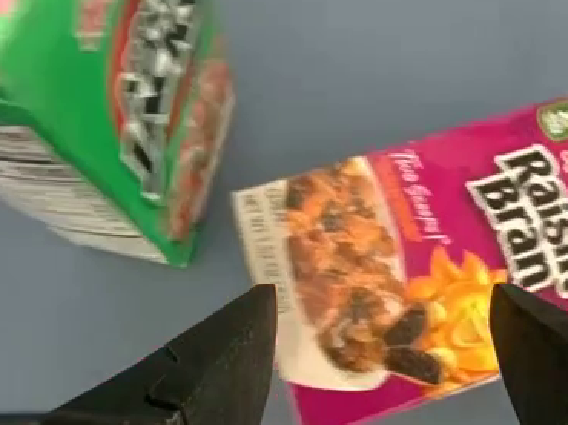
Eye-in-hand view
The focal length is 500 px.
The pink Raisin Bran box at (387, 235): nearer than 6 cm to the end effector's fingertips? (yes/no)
yes
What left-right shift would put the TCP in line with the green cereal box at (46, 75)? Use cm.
About 5.7 cm to the left.
